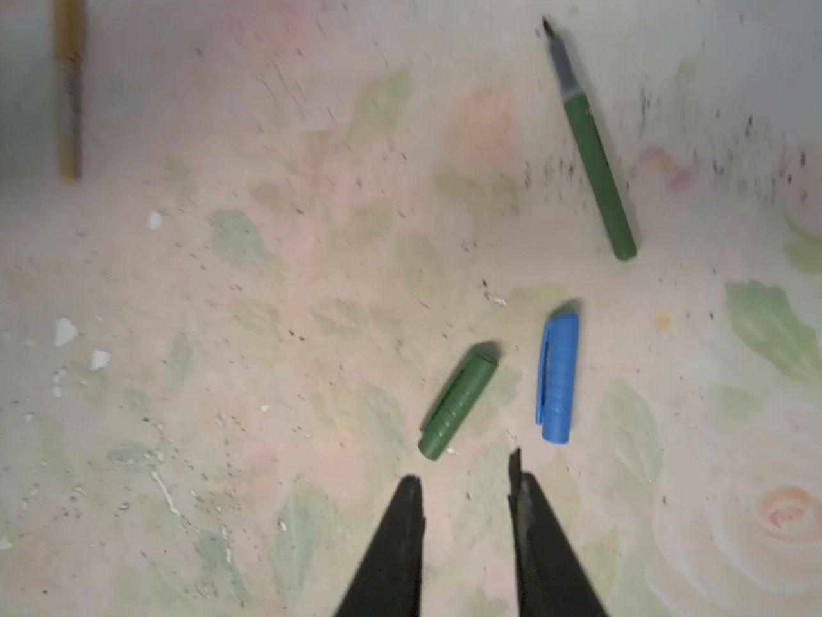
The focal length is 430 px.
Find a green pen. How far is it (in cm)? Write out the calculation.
Location: (577, 107)
Edge pixels: (547, 18), (627, 259)
Size in the image = sqrt((627 - 547)**2 + (259 - 18)**2) = 254 px
Physical size ~ 12.5 cm
Distance = focal length * physical size / size in the image = 430 * 12.5 / 254 = 21.2 cm
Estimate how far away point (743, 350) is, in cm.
20.3
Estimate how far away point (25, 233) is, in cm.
30.9
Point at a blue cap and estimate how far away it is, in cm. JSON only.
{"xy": [560, 342], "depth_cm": 21.2}
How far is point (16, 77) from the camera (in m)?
0.320
